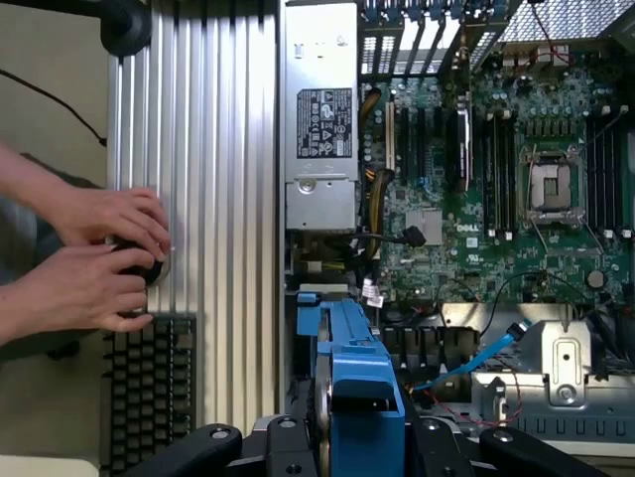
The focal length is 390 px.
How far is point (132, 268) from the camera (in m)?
0.503
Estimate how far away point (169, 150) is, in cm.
54.8
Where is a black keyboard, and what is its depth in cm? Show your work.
Location: (149, 406)
Endpoints: (102, 396), (193, 396)
Size in the image = 193 - 102 = 91 px
True size ~ 12.1 cm
Distance = focal length * true size / size in the image = 390 * 12.1 / 91 = 51.9 cm
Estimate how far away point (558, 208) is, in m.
0.477
